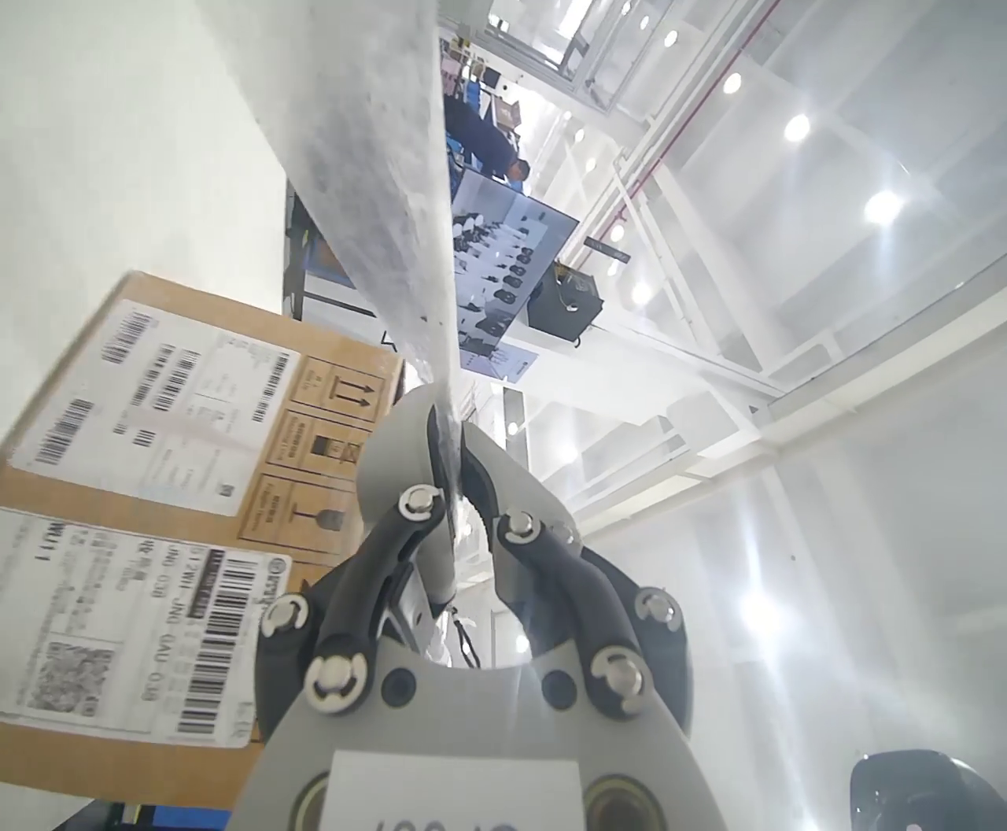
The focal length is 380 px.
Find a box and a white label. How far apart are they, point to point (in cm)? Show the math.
Box: pixel (179, 468), depth ~ 17.0 cm
White label: pixel (130, 636), depth ~ 13.7 cm
Difference across the image ~ 6.2 cm
Depth difference = 17.0 - 13.7 = 3.3 cm
Total distance = sqrt(difference across the image**2 + depth difference**2) = sqrt(6.2**2 + 3.3**2) = 7.0 cm
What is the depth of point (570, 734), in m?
0.05
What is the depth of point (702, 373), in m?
4.50
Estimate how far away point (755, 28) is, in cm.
346.1
